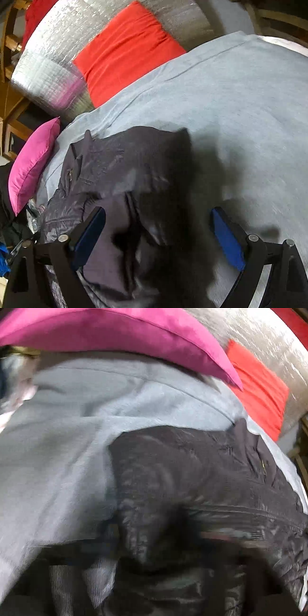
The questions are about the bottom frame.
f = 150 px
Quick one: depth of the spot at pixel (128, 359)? Looks like 19.7 centimeters.
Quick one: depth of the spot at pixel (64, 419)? Looks like 17.9 centimeters.
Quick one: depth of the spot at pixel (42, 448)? Looks like 14.6 centimeters.
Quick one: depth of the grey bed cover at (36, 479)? Looks like 12.3 centimeters.
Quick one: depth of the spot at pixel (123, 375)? Looks like 20.1 centimeters.
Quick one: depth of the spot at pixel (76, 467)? Looks like 14.7 centimeters.
